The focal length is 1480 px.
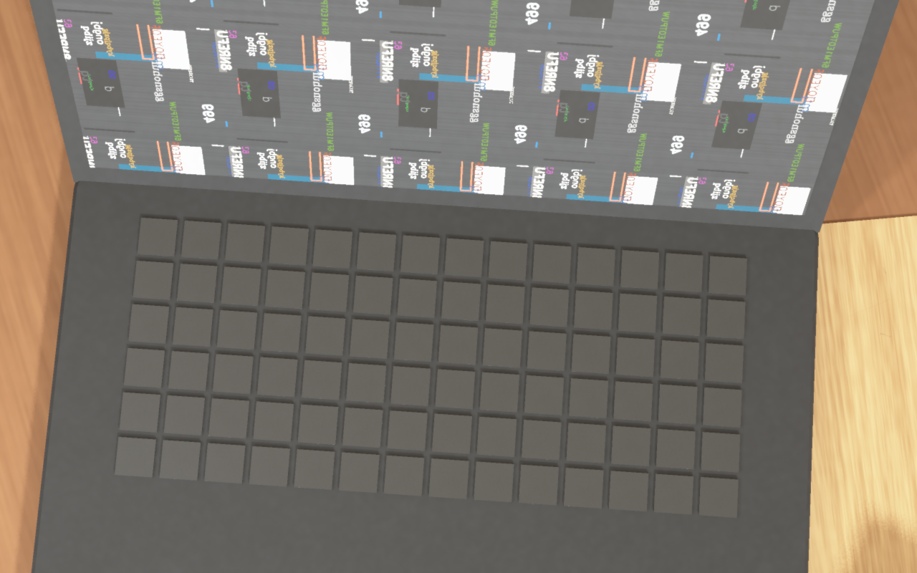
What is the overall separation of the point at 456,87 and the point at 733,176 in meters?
0.124

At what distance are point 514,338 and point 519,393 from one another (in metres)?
0.024

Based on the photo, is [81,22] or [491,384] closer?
[81,22]

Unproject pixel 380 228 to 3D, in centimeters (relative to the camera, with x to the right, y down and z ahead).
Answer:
(-3.4, -2.5, 64.3)

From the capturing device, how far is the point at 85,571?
620 mm

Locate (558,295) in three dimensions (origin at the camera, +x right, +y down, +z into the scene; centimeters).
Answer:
(4.3, 0.4, 63.7)

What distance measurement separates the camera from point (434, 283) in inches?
25.11

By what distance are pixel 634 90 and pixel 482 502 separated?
7.21 inches

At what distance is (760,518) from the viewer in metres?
0.624

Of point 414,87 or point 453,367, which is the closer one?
point 414,87

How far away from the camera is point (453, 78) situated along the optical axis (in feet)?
1.920

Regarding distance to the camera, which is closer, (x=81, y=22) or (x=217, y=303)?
(x=81, y=22)

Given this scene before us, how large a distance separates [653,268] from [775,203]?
0.058 m

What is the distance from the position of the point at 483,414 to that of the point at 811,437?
14.0 centimetres

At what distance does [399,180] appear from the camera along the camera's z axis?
24.91 inches

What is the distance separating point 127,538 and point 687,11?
31.4cm

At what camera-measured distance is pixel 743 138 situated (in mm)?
602

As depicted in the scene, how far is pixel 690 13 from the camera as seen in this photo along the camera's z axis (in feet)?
1.814

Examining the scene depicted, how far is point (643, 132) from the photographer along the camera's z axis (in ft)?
1.975

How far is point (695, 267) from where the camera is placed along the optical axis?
0.639 metres

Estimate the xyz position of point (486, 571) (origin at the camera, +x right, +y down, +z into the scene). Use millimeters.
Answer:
(12, 119, 620)
